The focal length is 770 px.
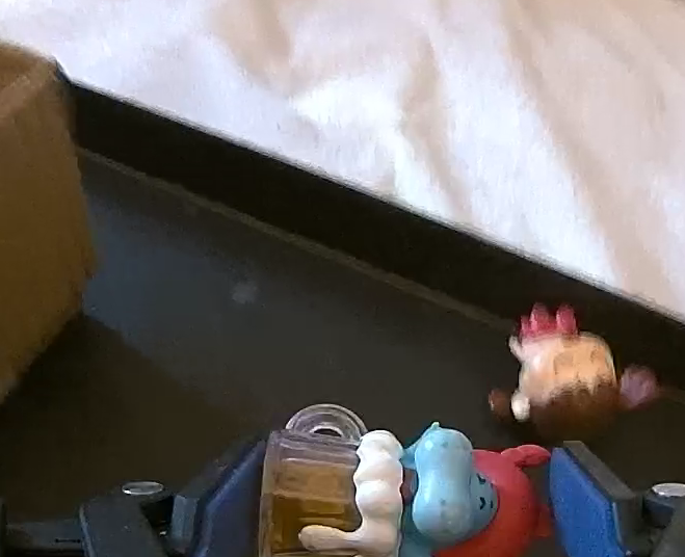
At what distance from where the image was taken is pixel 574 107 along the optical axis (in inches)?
16.34

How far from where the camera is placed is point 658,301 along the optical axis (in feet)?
1.025

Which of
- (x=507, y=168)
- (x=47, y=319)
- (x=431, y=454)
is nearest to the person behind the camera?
(x=431, y=454)

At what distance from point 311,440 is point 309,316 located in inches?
5.73

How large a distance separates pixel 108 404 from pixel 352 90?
232mm

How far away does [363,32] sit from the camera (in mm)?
457

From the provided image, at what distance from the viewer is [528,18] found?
0.493m

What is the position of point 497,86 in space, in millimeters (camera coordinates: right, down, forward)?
(86, -108, 423)

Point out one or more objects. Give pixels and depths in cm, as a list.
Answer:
- pink bow [561, 377]: 23.2 cm
- shallow black tray [286, 310]: 27.7 cm

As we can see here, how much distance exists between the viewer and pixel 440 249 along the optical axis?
0.898 ft

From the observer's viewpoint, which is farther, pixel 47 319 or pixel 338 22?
pixel 338 22

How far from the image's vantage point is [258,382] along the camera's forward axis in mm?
255

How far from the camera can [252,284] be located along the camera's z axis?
28.4 cm

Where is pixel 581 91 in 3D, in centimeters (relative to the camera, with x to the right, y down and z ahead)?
(13.9, -10.9, 42.9)

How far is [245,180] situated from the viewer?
29.7 cm

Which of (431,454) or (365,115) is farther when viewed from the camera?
(365,115)

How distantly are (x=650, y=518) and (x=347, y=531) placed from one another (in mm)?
51

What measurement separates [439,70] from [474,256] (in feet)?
0.655
